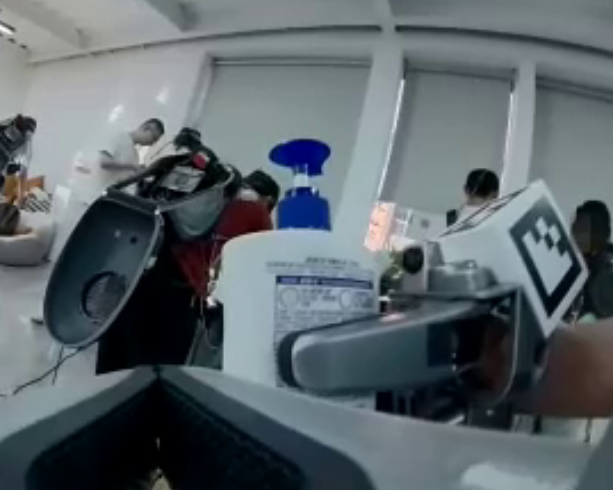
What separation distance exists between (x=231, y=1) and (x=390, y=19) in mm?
1354

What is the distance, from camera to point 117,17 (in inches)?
112.09

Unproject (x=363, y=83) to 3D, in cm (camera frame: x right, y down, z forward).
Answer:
(49.9, -122.3, 262.8)

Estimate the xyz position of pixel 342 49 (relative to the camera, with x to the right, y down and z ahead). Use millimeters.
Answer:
(367, -1488, 2544)

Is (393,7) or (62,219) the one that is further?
(62,219)

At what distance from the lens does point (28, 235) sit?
7.920ft

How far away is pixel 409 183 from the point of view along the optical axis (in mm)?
2505

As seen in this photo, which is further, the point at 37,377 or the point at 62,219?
the point at 62,219

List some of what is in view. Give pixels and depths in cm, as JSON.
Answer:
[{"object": "bottle", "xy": [320, 292], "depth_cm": 17.1}]

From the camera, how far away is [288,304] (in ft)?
0.540

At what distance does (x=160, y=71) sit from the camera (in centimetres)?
303.5

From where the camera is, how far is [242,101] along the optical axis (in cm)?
291.3

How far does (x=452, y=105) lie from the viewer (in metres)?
2.458

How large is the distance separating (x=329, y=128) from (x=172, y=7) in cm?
182.3

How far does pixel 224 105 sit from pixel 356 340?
3185 millimetres

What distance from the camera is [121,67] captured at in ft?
10.580

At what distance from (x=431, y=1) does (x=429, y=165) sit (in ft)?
3.781

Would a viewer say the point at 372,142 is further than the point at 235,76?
No
